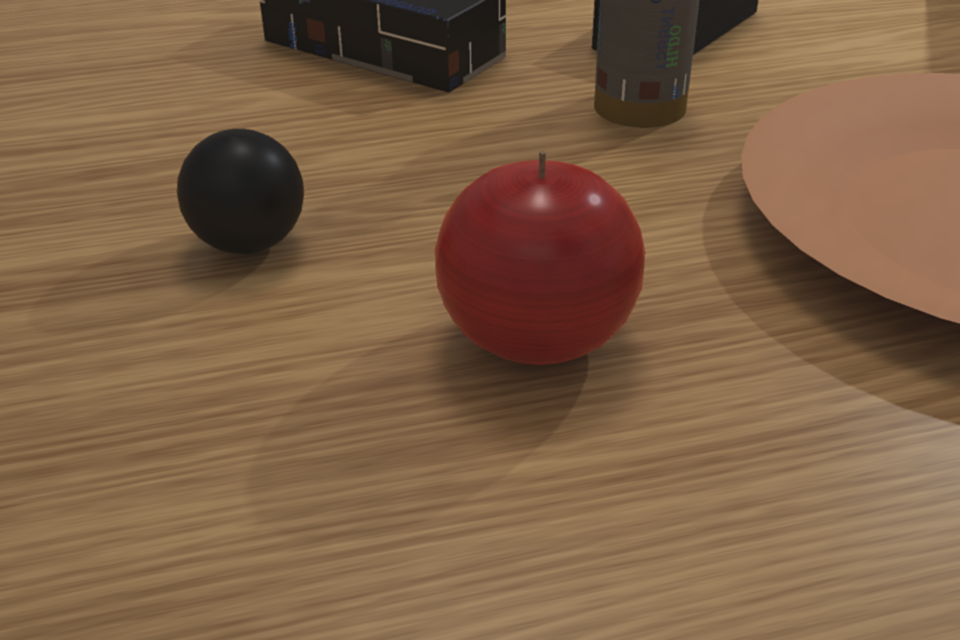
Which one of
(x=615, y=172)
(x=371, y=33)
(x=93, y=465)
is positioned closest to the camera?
(x=93, y=465)

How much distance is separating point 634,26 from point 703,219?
119 millimetres

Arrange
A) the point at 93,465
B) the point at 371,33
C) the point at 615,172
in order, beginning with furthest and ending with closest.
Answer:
the point at 371,33 > the point at 615,172 > the point at 93,465

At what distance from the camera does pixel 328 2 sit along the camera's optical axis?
0.652 meters

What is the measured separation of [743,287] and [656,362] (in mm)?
69

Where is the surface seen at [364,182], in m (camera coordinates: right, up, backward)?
(-0.060, 0.071, -0.551)

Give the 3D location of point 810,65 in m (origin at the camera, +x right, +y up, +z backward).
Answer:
(0.205, 0.158, -0.663)

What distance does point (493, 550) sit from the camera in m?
0.353

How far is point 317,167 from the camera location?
1.849 feet

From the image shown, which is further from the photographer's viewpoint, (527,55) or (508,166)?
(527,55)

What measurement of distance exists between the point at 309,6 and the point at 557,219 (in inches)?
13.65

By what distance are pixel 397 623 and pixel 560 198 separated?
0.160 meters

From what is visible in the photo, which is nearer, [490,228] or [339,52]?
[490,228]

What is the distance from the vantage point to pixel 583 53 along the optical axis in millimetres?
681

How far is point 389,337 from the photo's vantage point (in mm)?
446

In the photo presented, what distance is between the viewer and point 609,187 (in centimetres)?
40.7

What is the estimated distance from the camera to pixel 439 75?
0.632m

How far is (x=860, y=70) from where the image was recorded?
657 millimetres

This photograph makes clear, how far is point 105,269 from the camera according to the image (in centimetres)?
48.8

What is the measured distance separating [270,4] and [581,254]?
386 mm

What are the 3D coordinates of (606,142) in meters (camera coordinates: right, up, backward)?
(0.069, 0.097, -0.584)

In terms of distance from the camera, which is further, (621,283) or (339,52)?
(339,52)

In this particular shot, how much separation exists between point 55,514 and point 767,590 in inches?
9.45
